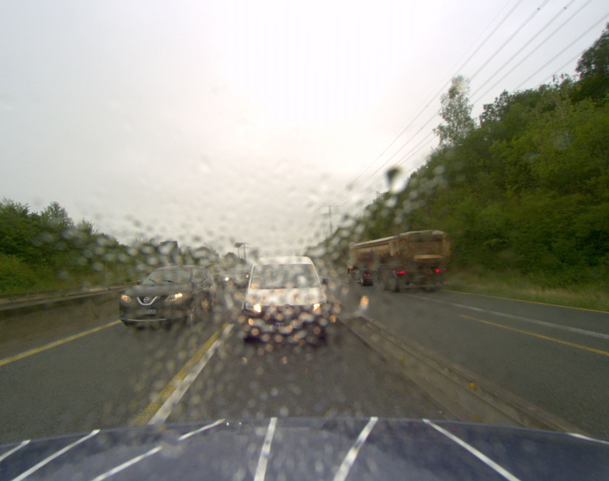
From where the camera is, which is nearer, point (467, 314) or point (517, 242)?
point (467, 314)

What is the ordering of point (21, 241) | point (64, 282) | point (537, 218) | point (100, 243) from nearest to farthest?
1. point (537, 218)
2. point (21, 241)
3. point (64, 282)
4. point (100, 243)

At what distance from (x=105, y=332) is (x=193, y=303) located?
251cm

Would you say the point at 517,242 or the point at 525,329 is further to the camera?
the point at 517,242

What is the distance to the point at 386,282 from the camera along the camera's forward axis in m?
16.6

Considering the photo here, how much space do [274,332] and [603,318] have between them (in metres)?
8.86

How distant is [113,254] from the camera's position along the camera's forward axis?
58.1 metres

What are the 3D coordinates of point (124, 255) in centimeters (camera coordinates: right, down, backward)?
(-3913, 335, -6031)

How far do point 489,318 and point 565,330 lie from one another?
1702 mm

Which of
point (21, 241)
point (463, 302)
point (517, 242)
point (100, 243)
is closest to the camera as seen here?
point (463, 302)

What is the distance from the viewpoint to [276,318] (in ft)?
17.1

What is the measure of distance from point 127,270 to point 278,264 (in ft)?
204

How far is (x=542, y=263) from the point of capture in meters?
15.1

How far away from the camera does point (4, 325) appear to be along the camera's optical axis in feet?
19.2

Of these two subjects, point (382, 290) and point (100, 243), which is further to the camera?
point (100, 243)

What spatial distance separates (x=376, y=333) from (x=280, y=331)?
1.65 meters

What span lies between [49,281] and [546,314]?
148 ft

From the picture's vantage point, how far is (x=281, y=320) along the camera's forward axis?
16.9 feet

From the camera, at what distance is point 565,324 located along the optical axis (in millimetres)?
7766

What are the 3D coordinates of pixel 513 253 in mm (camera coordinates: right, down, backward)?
(11906, 851, -18542)

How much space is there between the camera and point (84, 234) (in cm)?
4839

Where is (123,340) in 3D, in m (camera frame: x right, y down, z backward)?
(-4.43, 2.41, -6.58)

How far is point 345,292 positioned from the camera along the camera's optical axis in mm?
16759
